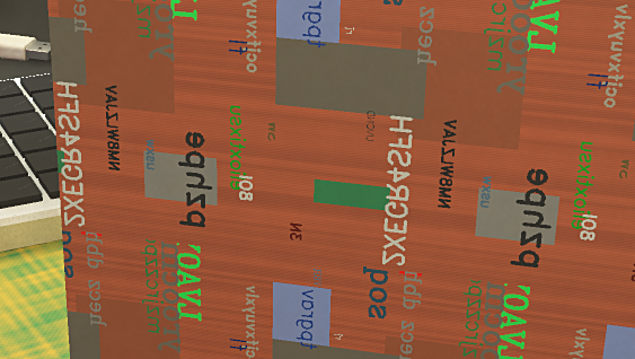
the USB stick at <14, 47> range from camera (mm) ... 669
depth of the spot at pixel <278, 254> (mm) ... 268
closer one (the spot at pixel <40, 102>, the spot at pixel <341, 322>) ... spot at pixel <341, 322>
